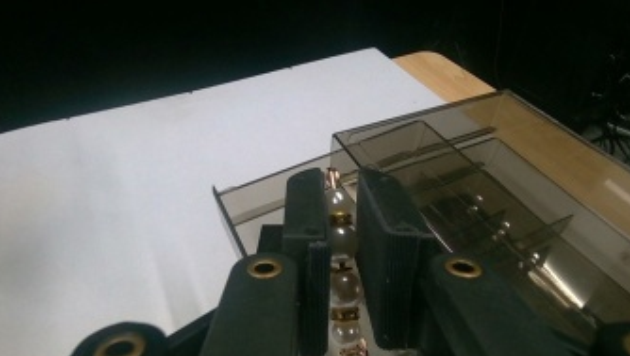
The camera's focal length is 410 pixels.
Input: In this picture, how far from the camera is point [191, 147]? No need to be exact.
Output: 39cm
Input: Where along the depth axis is point [74, 176], counting from the camera? No need to be exact.
Output: 36cm
Input: What's the depth of point [559, 21] in this frame? No need to be exact.
Output: 129cm
Input: Seen from the camera, which is farther off, point [19, 240] or point [532, 83]?
Output: point [532, 83]
Input: 60cm: is point [619, 57] farther than that from the camera? Answer yes or no.
Output: yes
Input: Depth of point [206, 204] from the viewer? No need to be exact.
Output: 34cm
Input: What distance separates point [74, 176] from point [191, 147]? No need to be exact.
Output: 11cm
